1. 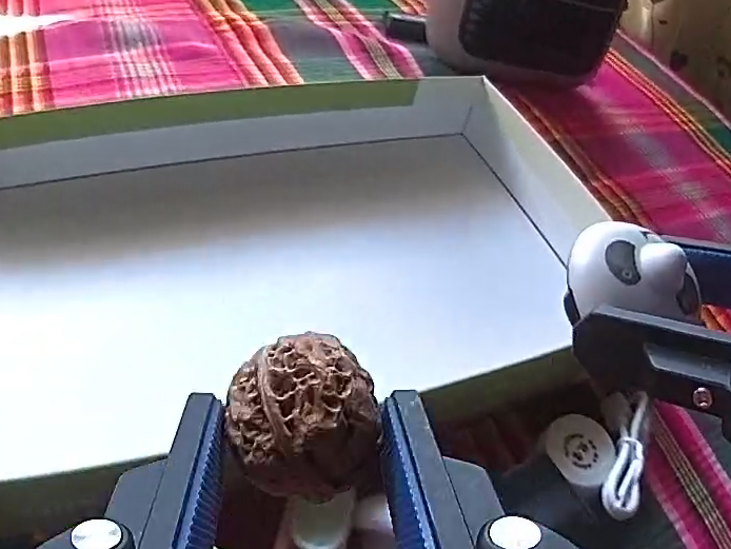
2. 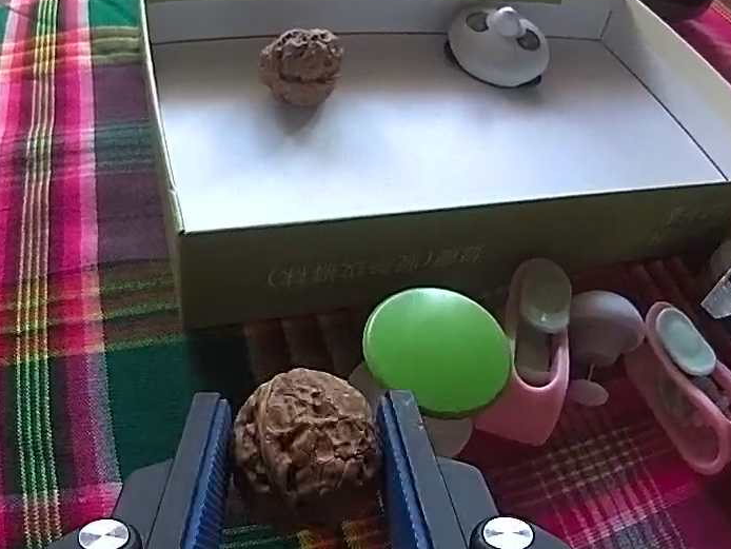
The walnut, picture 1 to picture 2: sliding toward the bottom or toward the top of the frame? toward the top
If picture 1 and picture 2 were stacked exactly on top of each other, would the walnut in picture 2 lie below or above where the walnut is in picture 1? above
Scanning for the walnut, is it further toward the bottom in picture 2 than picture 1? no
